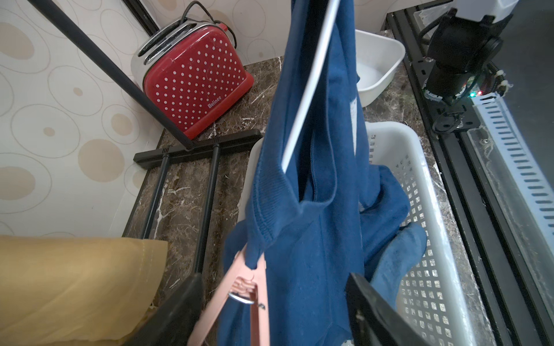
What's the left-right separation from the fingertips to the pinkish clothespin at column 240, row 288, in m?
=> left 0.018m
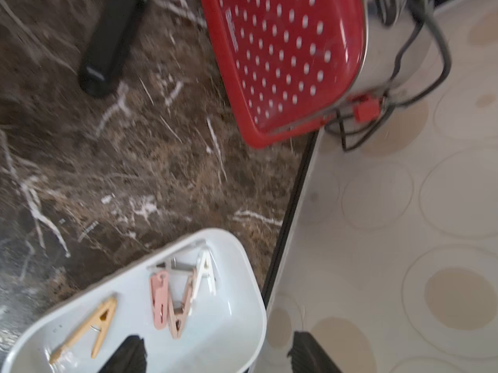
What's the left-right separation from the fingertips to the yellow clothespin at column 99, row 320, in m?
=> left 0.129m
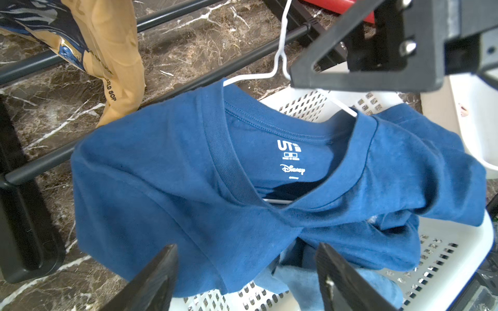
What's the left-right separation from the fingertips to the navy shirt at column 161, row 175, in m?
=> left 0.072m
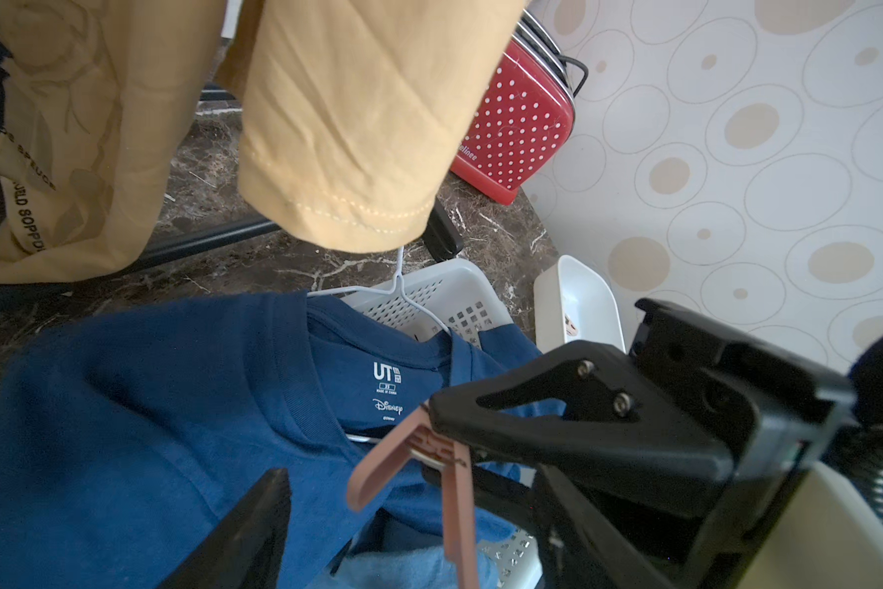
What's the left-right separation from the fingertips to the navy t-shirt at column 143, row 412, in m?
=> left 0.133m
